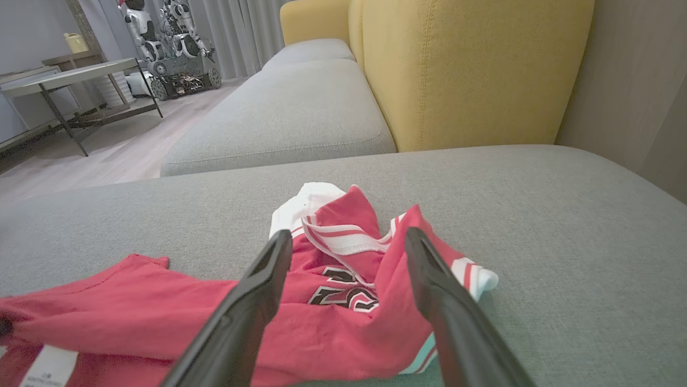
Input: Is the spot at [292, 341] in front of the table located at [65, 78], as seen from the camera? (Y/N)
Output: Y.
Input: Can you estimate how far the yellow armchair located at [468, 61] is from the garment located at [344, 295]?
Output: The distance is about 0.462 meters.
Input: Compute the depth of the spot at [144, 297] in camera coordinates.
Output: About 0.214 meters.
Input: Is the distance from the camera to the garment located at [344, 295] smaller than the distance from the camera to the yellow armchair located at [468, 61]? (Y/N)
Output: Y.
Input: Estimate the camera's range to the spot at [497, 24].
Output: It's 0.452 meters away.
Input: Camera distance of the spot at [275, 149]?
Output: Its depth is about 0.623 meters.
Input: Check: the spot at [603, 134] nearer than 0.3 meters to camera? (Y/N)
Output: N.
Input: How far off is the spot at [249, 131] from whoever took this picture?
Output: Roughly 0.673 meters from the viewpoint.
